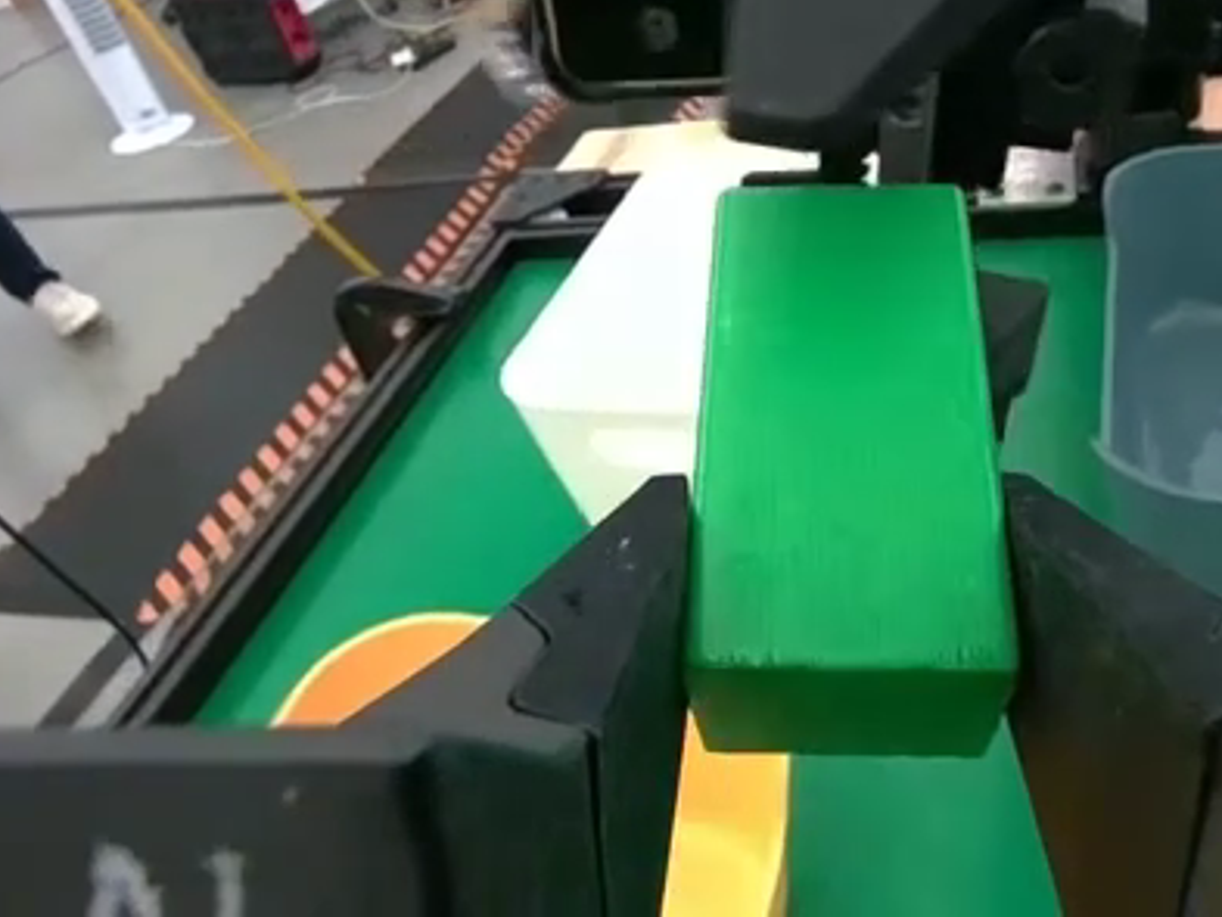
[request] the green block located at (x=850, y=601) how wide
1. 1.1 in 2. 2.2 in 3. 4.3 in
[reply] 1
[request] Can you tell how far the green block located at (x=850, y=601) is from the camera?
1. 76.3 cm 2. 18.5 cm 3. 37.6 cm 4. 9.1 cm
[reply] 4
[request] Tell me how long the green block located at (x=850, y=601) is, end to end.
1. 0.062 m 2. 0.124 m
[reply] 1
